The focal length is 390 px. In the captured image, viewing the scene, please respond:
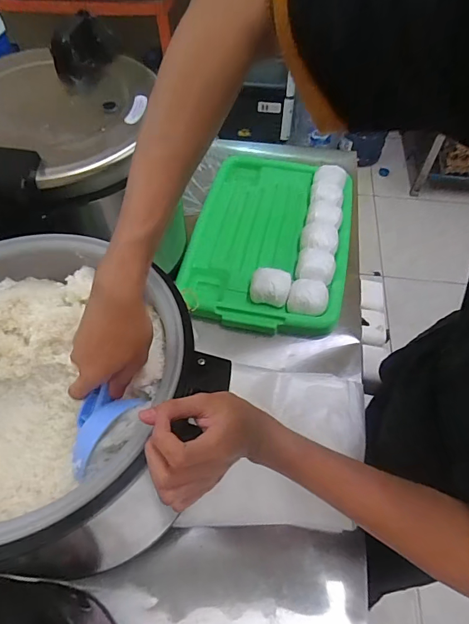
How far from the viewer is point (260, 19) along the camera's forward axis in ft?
0.89

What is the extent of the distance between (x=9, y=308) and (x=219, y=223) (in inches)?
22.47

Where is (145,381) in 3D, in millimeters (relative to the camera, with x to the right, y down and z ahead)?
(-93, 74, 415)

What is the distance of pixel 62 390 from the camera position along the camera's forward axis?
1.555 ft

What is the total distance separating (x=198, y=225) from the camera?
36.25 inches

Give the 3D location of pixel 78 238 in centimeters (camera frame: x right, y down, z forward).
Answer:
(-20.2, -9.5, 51.2)

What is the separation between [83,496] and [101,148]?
46.2 centimetres

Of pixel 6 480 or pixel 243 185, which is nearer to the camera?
pixel 6 480

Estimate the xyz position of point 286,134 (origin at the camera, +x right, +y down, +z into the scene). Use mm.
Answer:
(303, -1045, 2322)

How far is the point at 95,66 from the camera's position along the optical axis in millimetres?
685

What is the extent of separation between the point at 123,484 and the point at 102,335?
0.446ft

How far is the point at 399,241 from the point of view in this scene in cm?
190.8

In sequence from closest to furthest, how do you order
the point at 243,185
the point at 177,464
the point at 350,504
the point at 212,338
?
1. the point at 177,464
2. the point at 350,504
3. the point at 212,338
4. the point at 243,185

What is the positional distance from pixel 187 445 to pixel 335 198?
759mm

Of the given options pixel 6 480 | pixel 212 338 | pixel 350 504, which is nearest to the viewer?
pixel 350 504

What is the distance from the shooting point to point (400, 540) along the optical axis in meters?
0.33

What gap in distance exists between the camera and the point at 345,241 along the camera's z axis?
0.89 m

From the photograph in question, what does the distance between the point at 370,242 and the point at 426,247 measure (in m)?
0.25

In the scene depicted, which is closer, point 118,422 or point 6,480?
point 118,422

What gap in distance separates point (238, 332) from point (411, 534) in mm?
534

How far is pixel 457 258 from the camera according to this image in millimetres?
1768

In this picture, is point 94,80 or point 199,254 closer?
point 94,80

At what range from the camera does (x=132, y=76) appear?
69.8 centimetres
